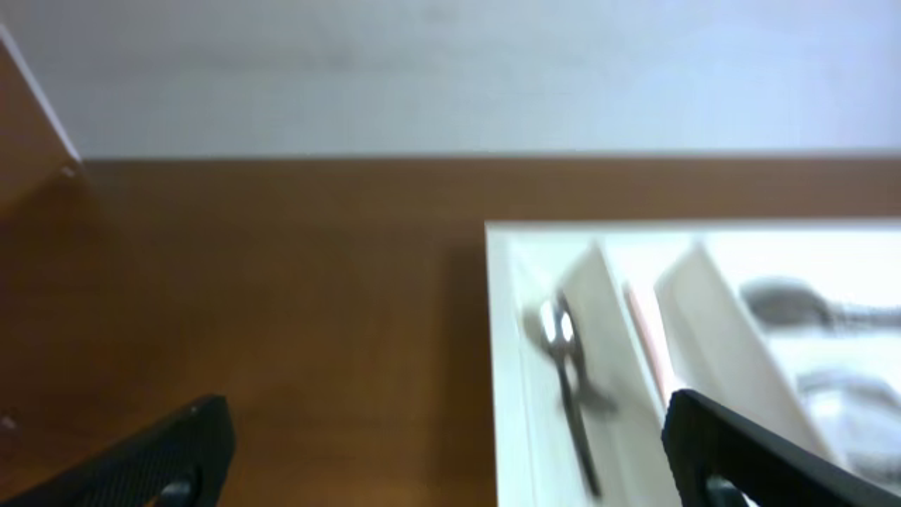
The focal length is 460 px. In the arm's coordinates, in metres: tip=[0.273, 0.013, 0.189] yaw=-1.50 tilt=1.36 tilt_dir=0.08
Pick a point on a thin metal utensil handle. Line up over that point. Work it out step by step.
Thin metal utensil handle: at (573, 414)
Spot straight below the gripper: below the picture
Error right in the picture ≈ 0.077 m
Error up in the picture ≈ 0.119 m
Picture right, in the arm's axes = (cos(yaw), sin(yaw)) = (cos(-1.50), sin(-1.50)) = (0.071, -0.997)
Picture up, in the arm's axes = (-sin(yaw), cos(yaw)) = (0.997, 0.071)
Move = error right × picture right + error up × picture up = 0.077 × (0.071, -0.997) + 0.119 × (0.997, 0.071) = (0.124, -0.068) m
New position = tip + move = (0.273, 0.013) + (0.124, -0.068) = (0.397, -0.055) m
Distance to move = √(0.124² + (-0.068)²) = 0.141 m
Lined up to begin with (within 0.02 m)? 0.141 ≥ 0.02, so no
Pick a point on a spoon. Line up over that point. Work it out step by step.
Spoon: at (558, 323)
Spot straight below the gripper: below the picture
Error right in the picture ≈ 0.078 m
Error up in the picture ≈ 0.193 m
Picture right, in the arm's axes = (cos(yaw), sin(yaw)) = (cos(-1.50), sin(-1.50)) = (0.071, -0.997)
Picture up, in the arm's axes = (-sin(yaw), cos(yaw)) = (0.997, 0.071)
Move = error right × picture right + error up × picture up = 0.078 × (0.071, -0.997) + 0.193 × (0.997, 0.071) = (0.198, -0.064) m
New position = tip + move = (0.273, 0.013) + (0.198, -0.064) = (0.471, -0.051) m
Distance to move = √(0.198² + (-0.064)²) = 0.208 m
Lined up to begin with (within 0.02 m)? 0.208 ≥ 0.02, so no
